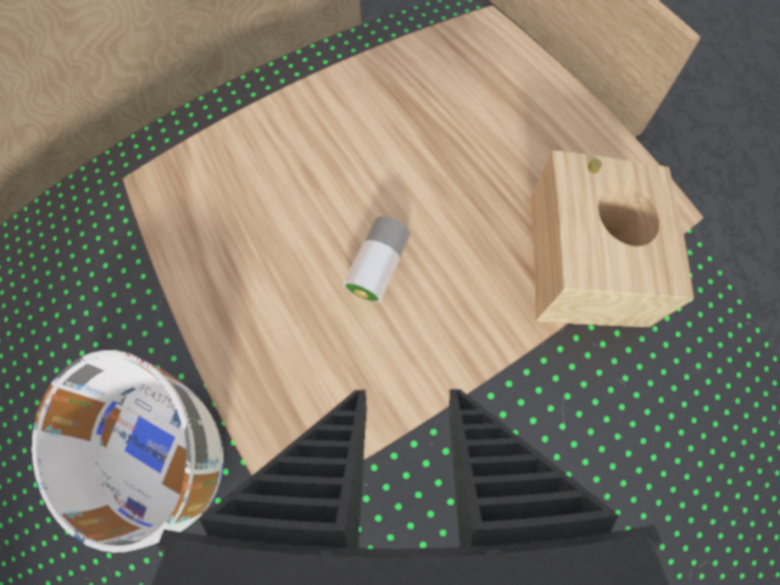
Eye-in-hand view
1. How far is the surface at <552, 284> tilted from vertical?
Approximately 0 degrees
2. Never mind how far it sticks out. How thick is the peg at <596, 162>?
Approximately 0.8 centimeters
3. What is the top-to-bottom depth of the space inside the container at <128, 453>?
Approximately 6.1 centimeters
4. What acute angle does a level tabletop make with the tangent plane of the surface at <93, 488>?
Approximately 80 degrees
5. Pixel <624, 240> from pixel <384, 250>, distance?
Approximately 17.0 centimeters
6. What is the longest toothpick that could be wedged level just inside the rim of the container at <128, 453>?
Approximately 10.6 centimeters
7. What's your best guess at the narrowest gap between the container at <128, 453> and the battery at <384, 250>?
Approximately 11.5 centimeters
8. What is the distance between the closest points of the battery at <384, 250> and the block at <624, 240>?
Approximately 8.6 centimeters
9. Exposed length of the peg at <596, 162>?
Approximately 0.6 centimeters
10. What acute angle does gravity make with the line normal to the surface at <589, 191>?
Approximately 0 degrees
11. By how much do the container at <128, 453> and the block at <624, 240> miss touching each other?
Approximately 21.1 centimeters
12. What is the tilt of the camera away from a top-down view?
Approximately 20 degrees
